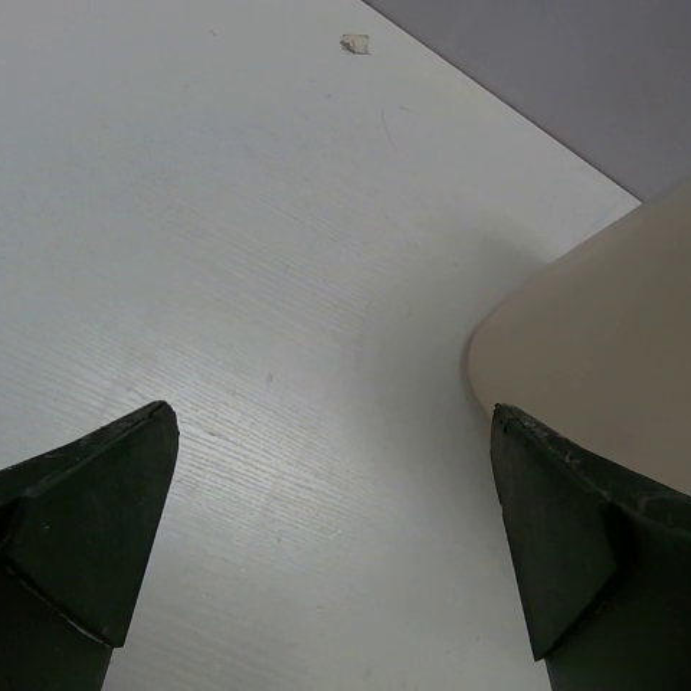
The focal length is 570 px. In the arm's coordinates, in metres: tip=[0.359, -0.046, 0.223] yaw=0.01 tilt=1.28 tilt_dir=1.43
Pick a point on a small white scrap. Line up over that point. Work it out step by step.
Small white scrap: at (354, 43)
Spot straight below the gripper: (188, 493)
Error right in the image ≈ 0.097 m
Error up in the image ≈ 0.374 m
Image right, in the arm's axes = (cos(yaw), sin(yaw)) = (cos(0.01), sin(0.01)) = (1.000, 0.010)
Image up, in the arm's axes = (-sin(yaw), cos(yaw)) = (-0.010, 1.000)
Move = error right * image right + error up * image up = 0.097 * (1.000, 0.010) + 0.374 * (-0.010, 1.000) = (0.093, 0.375) m
Goal = tip + move = (0.359, -0.046) + (0.093, 0.375) = (0.452, 0.329) m
Distance to move = sqrt(0.093^2 + 0.375^2) = 0.386 m
Lined up already (within 0.02 m)? 0.386 >= 0.02, so no
